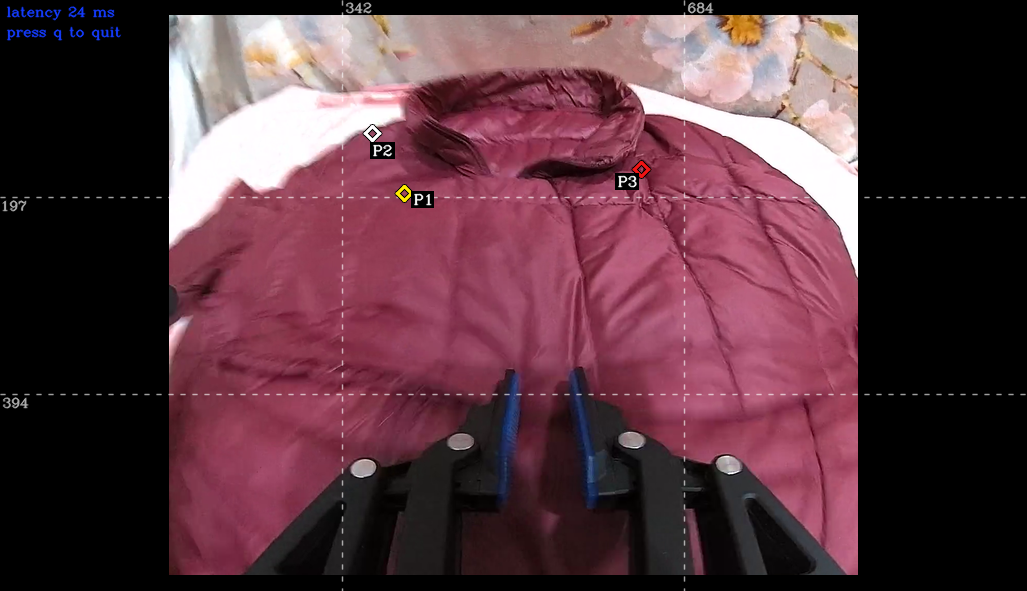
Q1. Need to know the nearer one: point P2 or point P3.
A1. point P3

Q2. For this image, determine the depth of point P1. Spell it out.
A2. two hundred nineteen millimetres

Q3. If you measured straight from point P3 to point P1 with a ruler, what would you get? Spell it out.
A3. one hundred seventy-two millimetres

